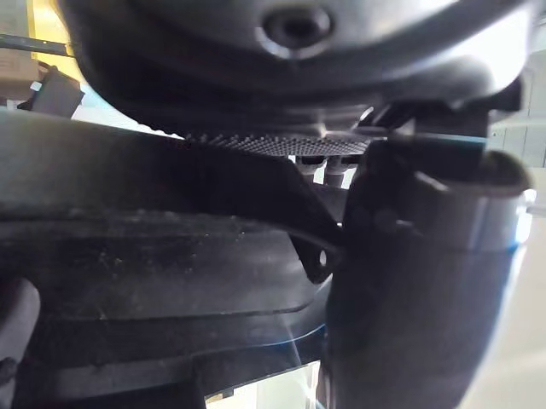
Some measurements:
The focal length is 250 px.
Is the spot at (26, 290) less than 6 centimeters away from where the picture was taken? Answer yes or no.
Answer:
No.
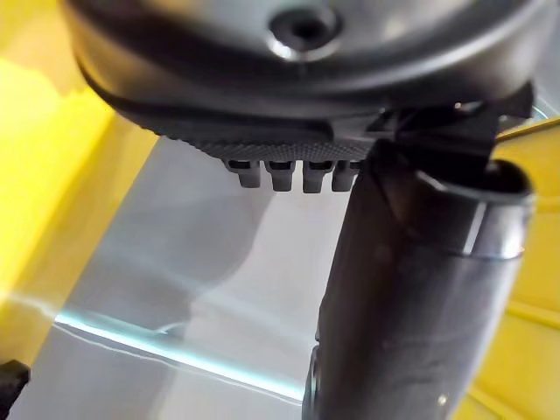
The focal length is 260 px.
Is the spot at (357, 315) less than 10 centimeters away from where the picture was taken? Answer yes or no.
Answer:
Yes.
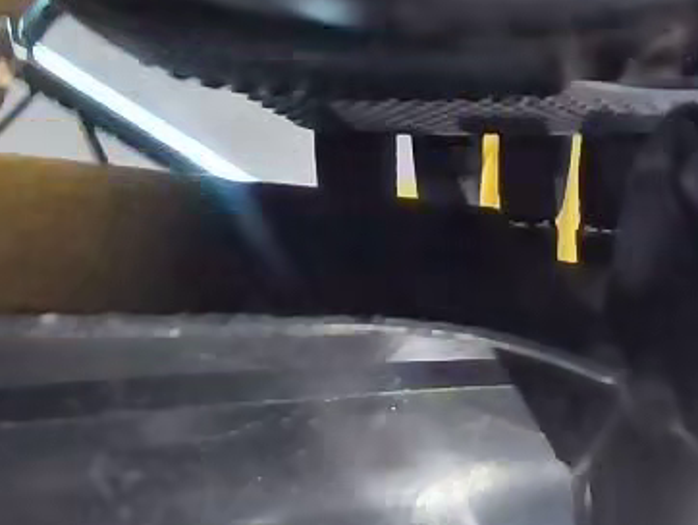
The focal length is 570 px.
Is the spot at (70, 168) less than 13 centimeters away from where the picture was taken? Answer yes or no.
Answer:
Yes.
